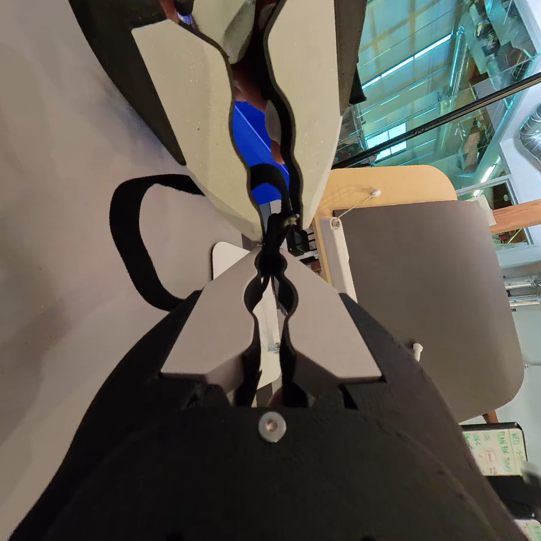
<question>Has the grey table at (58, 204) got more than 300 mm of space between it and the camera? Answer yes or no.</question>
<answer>no</answer>
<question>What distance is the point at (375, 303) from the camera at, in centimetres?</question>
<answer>27.3 cm</answer>
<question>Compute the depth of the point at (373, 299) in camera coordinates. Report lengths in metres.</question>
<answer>0.273 m</answer>
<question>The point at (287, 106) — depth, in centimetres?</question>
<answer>9.1 cm</answer>
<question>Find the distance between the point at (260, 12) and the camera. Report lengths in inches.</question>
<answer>3.5 in</answer>
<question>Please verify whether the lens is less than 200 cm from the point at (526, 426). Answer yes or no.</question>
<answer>no</answer>
